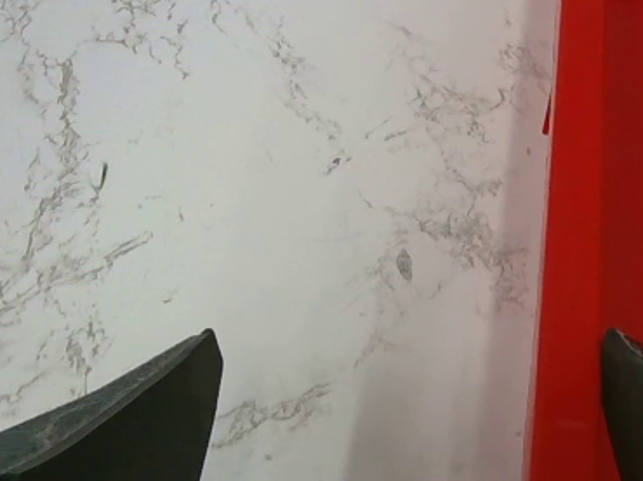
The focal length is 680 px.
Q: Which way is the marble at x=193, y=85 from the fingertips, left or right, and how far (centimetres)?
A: Approximately 9.4 cm left.
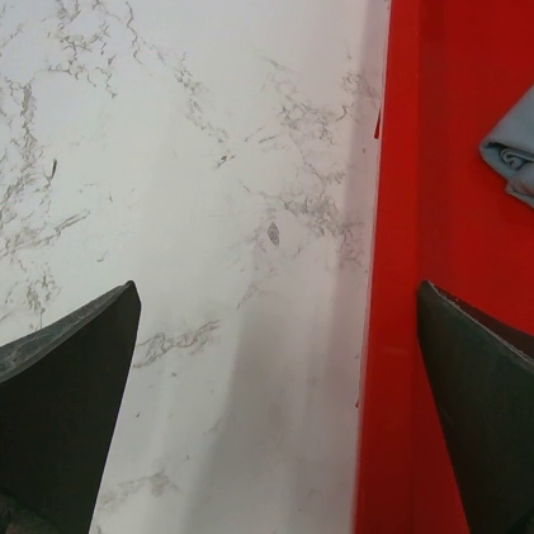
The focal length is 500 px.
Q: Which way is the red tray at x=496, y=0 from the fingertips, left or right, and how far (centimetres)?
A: Approximately 15.9 cm right.
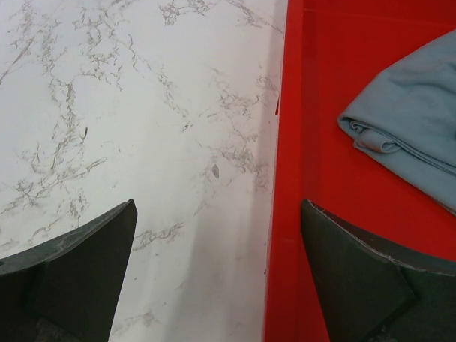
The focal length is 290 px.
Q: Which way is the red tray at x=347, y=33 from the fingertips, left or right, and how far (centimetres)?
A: Approximately 15.9 cm right.
